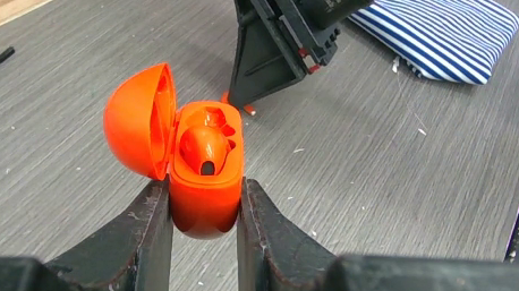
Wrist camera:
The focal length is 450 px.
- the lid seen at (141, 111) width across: 21 millimeters
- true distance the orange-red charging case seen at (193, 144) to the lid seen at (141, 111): 17 millimeters
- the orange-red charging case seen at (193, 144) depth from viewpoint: 120 millimeters
